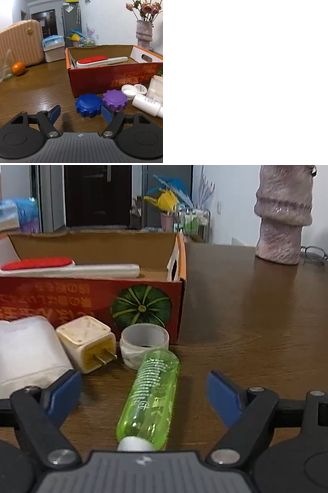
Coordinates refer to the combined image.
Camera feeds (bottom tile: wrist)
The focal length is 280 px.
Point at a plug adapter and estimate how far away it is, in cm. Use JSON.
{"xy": [88, 343], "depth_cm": 23.6}
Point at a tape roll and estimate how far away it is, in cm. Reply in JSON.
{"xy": [144, 339], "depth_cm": 26.2}
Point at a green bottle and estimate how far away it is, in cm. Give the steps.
Location: (152, 395)
Endpoints: (129, 392), (174, 402)
Size in the image = √((174 - 129)² + (402 - 392)²) = 46 px
Real size ≈ 3.2 cm
Distance from the camera = focal length · real size / size in the image = 280 · 3.2 / 46 = 19.5 cm
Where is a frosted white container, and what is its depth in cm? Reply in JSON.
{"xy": [24, 354], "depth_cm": 20.4}
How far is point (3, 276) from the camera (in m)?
0.272
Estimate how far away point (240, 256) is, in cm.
60.5
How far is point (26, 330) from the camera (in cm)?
23.0
